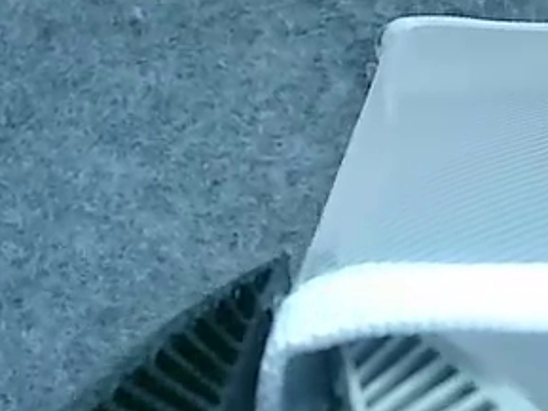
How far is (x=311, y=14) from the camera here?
300 mm

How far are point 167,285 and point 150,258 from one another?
11mm

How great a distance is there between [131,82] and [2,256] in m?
0.075

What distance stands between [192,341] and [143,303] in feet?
0.593

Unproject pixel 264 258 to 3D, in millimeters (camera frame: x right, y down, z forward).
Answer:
(-3, 18, 289)

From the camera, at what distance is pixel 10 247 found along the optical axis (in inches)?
12.04

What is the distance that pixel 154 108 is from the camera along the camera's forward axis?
12.01 inches

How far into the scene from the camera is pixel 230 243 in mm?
292

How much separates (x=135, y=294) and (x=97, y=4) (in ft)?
0.353

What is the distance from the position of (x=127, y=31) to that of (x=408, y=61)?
0.103 metres

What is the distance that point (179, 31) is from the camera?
308mm

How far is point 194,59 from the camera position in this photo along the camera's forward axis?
1.002 feet

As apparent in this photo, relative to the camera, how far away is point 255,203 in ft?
0.960

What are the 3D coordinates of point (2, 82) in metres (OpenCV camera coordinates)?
(-0.099, -0.045, 0.317)

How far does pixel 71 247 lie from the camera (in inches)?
11.86

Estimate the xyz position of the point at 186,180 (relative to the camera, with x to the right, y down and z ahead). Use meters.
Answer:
(-0.030, -0.009, 0.299)

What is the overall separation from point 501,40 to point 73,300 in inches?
6.67

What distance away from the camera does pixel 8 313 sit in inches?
11.84
